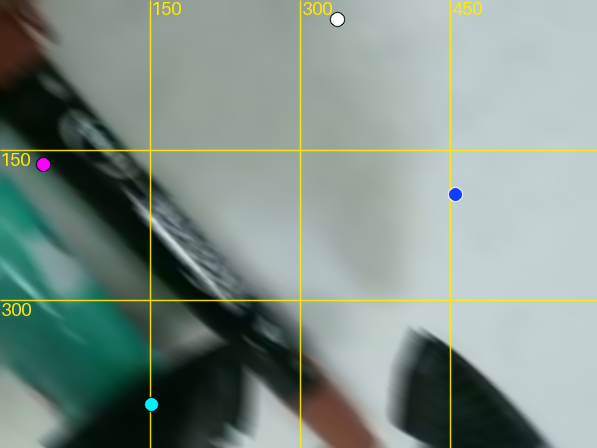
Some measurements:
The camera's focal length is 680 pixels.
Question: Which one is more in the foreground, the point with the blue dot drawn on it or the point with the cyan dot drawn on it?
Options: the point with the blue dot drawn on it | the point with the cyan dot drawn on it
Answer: the point with the cyan dot drawn on it

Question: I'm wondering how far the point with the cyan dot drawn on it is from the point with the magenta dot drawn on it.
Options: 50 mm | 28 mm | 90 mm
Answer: 50 mm

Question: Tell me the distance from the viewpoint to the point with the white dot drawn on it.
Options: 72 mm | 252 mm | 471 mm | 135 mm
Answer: 135 mm

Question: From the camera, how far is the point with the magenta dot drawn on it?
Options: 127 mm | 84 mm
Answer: 127 mm

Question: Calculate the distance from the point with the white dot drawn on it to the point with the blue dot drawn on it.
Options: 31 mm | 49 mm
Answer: 49 mm

